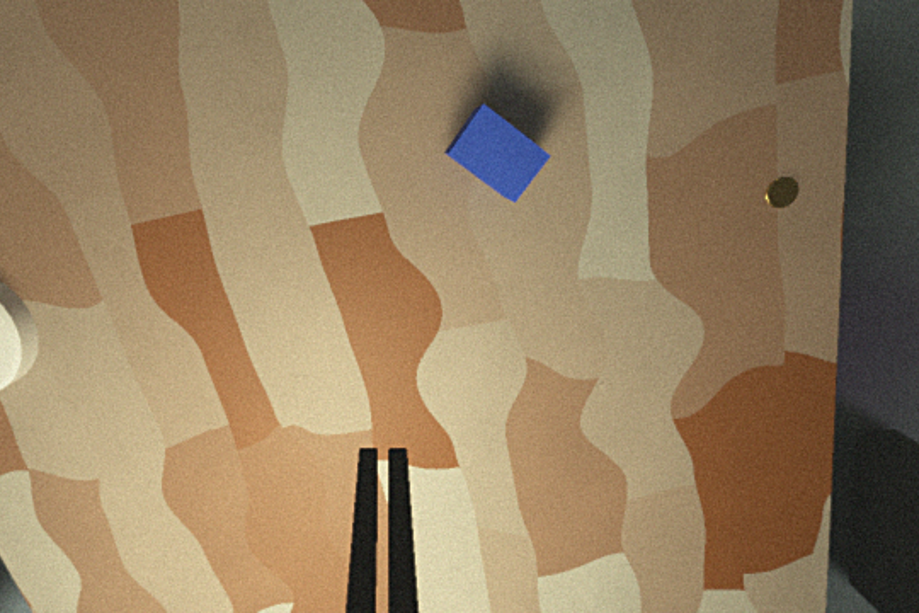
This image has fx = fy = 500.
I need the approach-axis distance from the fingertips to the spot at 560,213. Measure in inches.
7.8 inches
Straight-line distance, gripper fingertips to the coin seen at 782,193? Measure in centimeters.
32.3 centimeters
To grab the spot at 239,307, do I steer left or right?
Left
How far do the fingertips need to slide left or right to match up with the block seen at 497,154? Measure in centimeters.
6.5 centimeters right
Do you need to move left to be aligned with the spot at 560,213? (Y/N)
N
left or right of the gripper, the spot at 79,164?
Left
